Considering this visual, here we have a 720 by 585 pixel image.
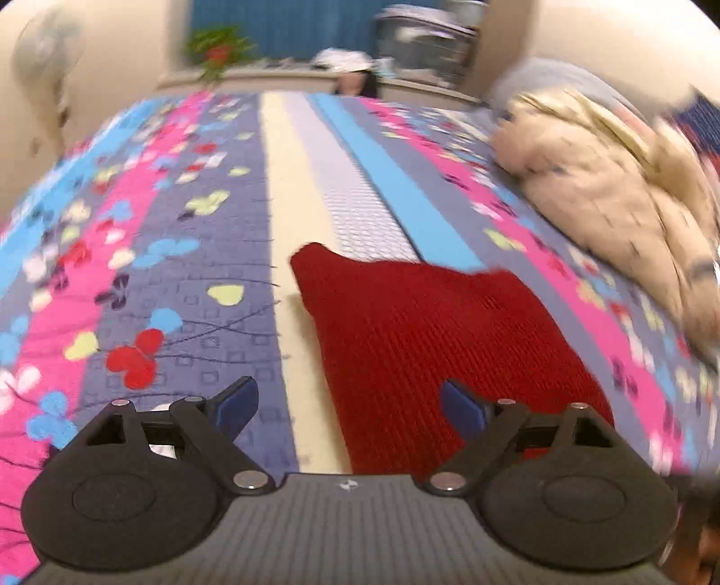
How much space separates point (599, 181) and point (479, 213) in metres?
0.304

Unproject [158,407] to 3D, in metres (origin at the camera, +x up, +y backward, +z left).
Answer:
(-0.093, -0.246, 0.167)

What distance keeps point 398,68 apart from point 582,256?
1.797m

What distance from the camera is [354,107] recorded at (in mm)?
1134

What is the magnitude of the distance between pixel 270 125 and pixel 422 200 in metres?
0.522

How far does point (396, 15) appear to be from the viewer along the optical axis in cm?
152.2

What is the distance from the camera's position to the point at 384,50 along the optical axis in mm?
1796

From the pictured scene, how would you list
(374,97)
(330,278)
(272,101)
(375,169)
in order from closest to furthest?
1. (330,278)
2. (375,169)
3. (272,101)
4. (374,97)

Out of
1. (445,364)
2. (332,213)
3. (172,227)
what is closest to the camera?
(445,364)

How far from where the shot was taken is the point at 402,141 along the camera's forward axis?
89.4 centimetres

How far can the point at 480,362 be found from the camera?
0.693 feet

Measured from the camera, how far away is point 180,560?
0.115 ft

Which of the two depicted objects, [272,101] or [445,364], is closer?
[445,364]

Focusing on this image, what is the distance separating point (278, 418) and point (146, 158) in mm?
694

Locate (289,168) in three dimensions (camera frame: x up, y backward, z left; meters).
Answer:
(0.262, -0.622, 0.122)

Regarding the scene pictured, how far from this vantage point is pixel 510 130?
68.1 cm

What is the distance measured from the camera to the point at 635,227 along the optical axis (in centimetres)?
50.8

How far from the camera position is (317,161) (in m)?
0.671

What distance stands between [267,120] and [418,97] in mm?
1312

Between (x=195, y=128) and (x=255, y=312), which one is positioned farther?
(x=195, y=128)

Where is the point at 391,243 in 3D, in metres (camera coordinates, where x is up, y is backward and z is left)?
(0.082, -0.475, -0.057)

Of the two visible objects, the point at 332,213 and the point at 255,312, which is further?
the point at 332,213

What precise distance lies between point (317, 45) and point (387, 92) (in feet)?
2.461
